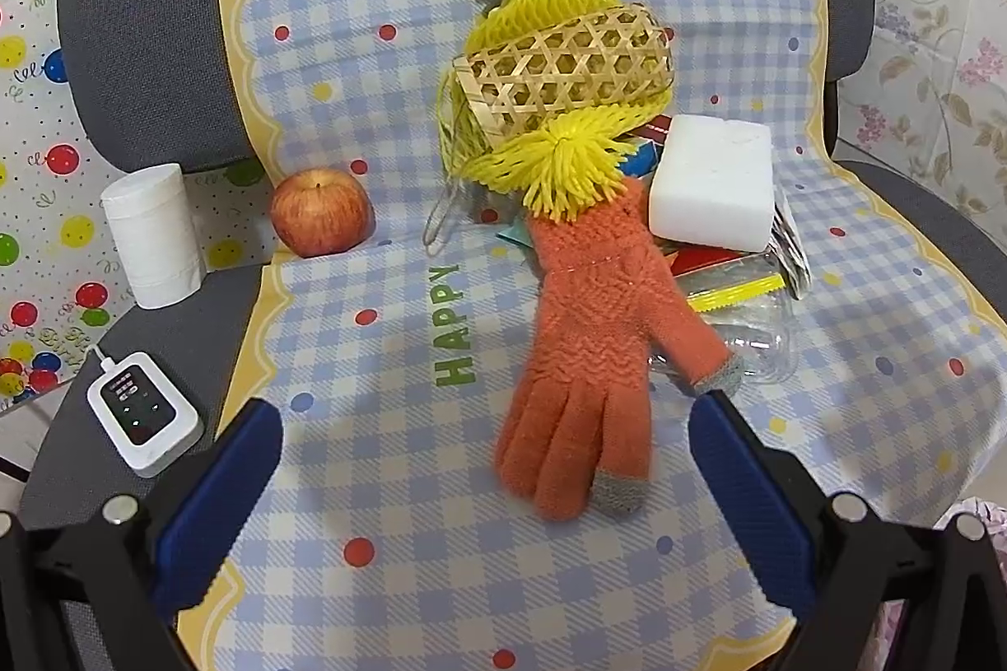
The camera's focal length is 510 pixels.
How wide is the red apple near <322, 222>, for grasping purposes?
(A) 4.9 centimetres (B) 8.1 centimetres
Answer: (B)
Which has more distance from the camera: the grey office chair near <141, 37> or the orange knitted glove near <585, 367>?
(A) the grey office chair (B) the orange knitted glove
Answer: (A)
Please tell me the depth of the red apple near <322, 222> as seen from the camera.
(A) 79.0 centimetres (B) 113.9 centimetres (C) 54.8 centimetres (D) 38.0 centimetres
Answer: (D)
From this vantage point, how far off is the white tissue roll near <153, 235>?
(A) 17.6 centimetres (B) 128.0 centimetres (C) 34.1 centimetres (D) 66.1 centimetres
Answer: (C)
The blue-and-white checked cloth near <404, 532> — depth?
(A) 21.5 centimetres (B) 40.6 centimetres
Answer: (A)
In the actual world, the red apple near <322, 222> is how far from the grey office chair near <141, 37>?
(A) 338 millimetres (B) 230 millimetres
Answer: (B)
